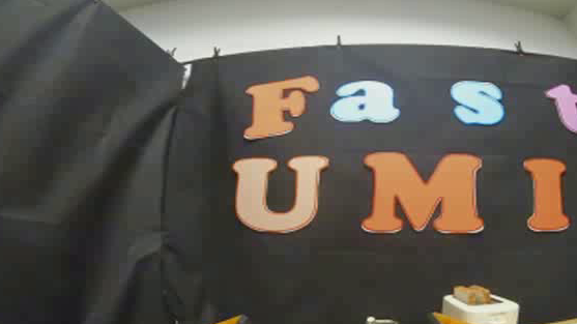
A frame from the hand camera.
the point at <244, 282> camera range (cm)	94
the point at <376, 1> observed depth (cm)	146
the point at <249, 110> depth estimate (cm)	114
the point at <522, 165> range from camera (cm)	81
